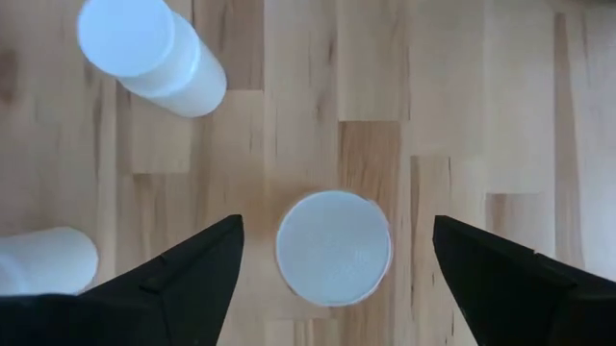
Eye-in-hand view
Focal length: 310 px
Sweeping your eyes right to left across the picture, which one do you see second, the white bottle at pixel (140, 42) or the white cap at pixel (332, 239)?
the white bottle
If a robot asked for the item further right, in the camera's view, chose wrongly, which did it take, the white cap at pixel (332, 239) or the white bottle at pixel (140, 42)?
the white bottle
